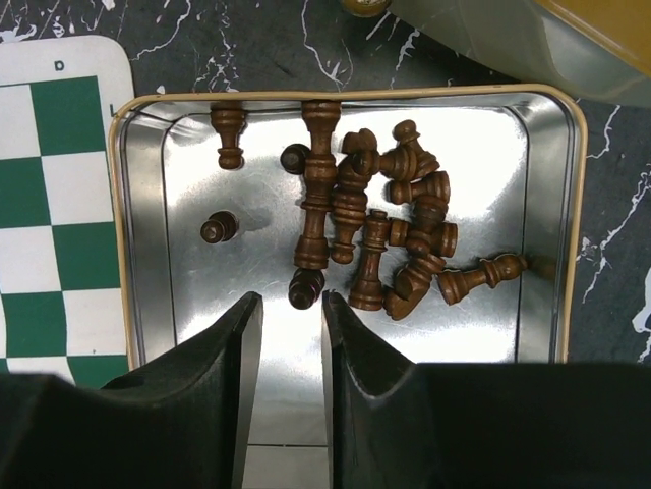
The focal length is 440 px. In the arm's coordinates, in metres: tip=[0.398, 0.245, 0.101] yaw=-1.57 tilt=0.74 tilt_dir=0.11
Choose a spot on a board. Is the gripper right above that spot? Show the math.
Board: at (1, 294)
Spot straight below the gripper: (306, 269)
Offset right in the image ~ -0.176 m
Offset up in the image ~ -0.021 m
Image right, in the arm's axes = (cos(yaw), sin(yaw)) = (cos(-1.57), sin(-1.57)) = (0.001, -1.000)
Image up, in the arm's axes = (-sin(yaw), cos(yaw)) = (1.000, 0.001)
Move = offset right * image right + offset up * image up = -0.176 * (0.001, -1.000) + (-0.021) * (1.000, 0.001) = (-0.021, 0.176) m
Target = tip + move = (0.398, 0.245) + (-0.021, 0.176) = (0.377, 0.421) m
Length of the move = sqrt((-0.021)**2 + 0.176**2) = 0.177 m
Lined up (within 0.02 m)? 0.177 >= 0.02, so no
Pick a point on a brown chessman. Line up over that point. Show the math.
Brown chessman: at (500, 269)
Spot straight below the gripper: (306, 269)
Offset right in the image ~ 0.092 m
Offset up in the image ~ -0.001 m
Image right, in the arm's axes = (cos(yaw), sin(yaw)) = (cos(-1.57), sin(-1.57)) = (0.001, -1.000)
Image up, in the arm's axes = (-sin(yaw), cos(yaw)) = (1.000, 0.001)
Move = offset right * image right + offset up * image up = 0.092 * (0.001, -1.000) + (-0.001) * (1.000, 0.001) = (-0.001, -0.092) m
Target = tip + move = (0.398, 0.245) + (-0.001, -0.092) = (0.397, 0.153) m
Length of the move = sqrt((-0.001)**2 + (-0.092)**2) = 0.092 m
Lined up before moving (within 0.02 m)? 0.092 >= 0.02, so no
